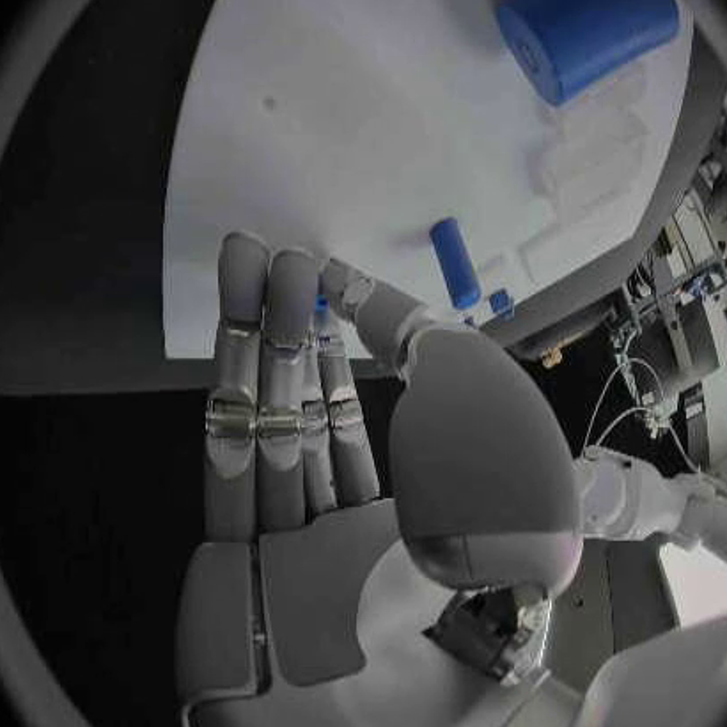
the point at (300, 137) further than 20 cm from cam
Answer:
no
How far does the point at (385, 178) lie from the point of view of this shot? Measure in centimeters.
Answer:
~9.5 cm
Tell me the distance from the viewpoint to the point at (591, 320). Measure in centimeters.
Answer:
~95.8 cm
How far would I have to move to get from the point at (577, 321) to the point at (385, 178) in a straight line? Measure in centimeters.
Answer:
~150.7 cm
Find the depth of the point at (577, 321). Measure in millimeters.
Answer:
~1004 mm
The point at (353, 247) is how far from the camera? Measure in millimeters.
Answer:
~132 mm
